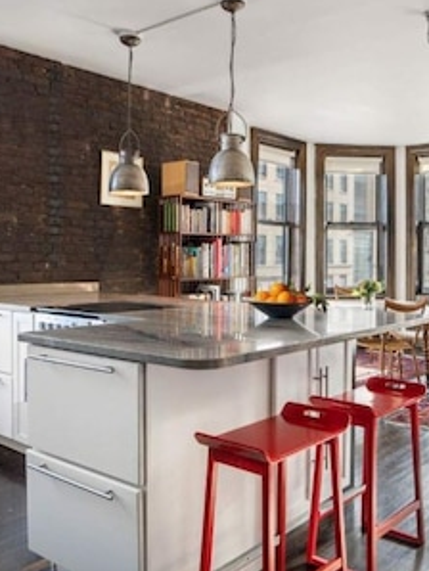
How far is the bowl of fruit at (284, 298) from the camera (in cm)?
264.3
